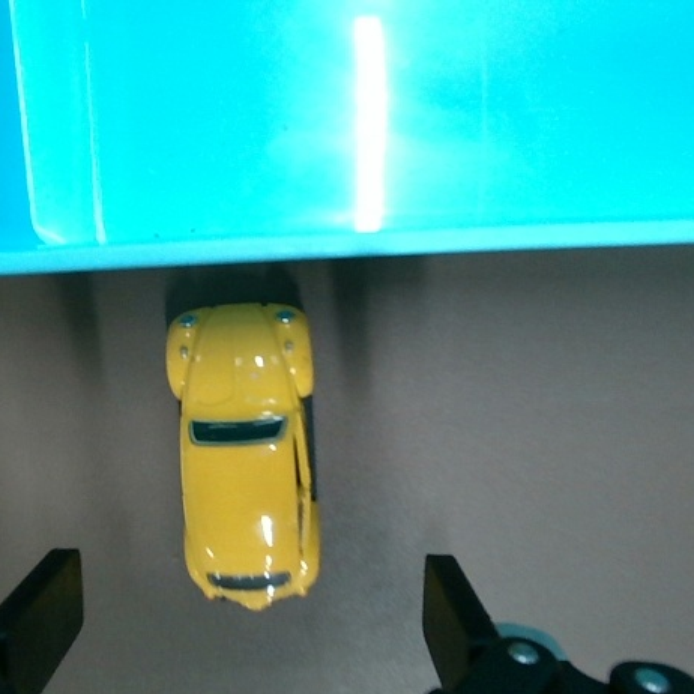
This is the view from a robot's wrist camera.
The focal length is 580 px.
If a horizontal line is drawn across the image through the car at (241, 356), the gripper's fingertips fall below it.
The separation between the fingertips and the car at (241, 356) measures 7cm.
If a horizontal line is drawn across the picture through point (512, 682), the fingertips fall above it.
